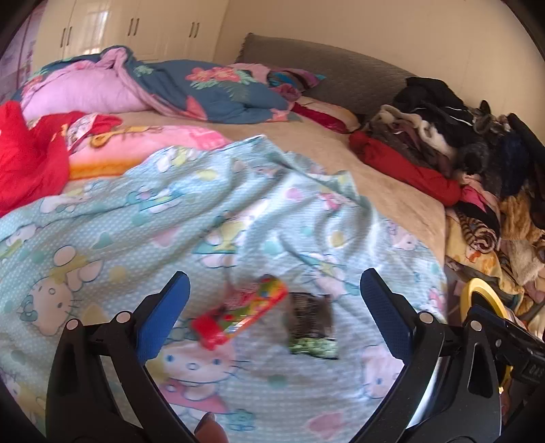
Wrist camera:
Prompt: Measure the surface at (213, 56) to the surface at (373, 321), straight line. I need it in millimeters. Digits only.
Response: 3158

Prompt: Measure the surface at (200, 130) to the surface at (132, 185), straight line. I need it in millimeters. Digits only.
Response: 266

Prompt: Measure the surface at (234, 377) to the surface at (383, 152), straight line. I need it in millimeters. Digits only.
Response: 795

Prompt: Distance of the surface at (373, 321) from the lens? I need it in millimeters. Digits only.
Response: 202

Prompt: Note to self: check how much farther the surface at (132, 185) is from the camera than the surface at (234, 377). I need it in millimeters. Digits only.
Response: 108

